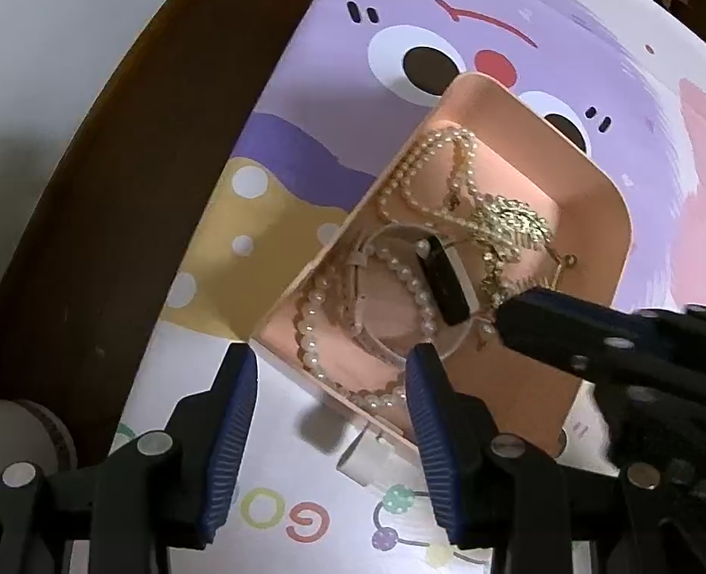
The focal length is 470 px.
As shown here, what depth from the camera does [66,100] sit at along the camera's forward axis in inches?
27.42

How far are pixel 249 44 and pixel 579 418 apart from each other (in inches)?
41.24

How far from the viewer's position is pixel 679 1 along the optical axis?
85.0cm

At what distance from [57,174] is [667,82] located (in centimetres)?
98.7

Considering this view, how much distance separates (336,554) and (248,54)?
1.047 metres

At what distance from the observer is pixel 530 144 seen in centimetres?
24.0

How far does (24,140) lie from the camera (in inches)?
24.39

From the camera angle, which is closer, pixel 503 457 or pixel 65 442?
pixel 503 457

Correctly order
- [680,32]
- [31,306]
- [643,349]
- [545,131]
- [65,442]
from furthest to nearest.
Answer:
[31,306], [65,442], [680,32], [545,131], [643,349]

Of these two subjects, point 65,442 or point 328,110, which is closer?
point 328,110

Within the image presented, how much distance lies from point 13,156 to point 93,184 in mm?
219

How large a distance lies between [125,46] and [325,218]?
35.04 inches

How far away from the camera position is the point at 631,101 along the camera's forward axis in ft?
1.031

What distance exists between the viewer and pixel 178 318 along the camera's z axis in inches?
7.97

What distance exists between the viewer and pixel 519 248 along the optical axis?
24.7 cm

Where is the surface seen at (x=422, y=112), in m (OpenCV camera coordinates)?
(0.042, -0.102, 0.258)

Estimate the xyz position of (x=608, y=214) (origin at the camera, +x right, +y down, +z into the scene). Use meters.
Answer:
(0.145, -0.038, 0.234)

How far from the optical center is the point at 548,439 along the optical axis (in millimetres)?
181

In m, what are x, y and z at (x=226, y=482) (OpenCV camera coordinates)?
(-0.025, 0.040, 0.085)

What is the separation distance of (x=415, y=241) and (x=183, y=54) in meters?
0.954

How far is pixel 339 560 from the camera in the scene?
19.4 centimetres

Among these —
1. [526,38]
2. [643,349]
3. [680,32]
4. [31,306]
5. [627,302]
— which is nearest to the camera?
[643,349]

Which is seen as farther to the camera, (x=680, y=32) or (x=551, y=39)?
(x=680, y=32)
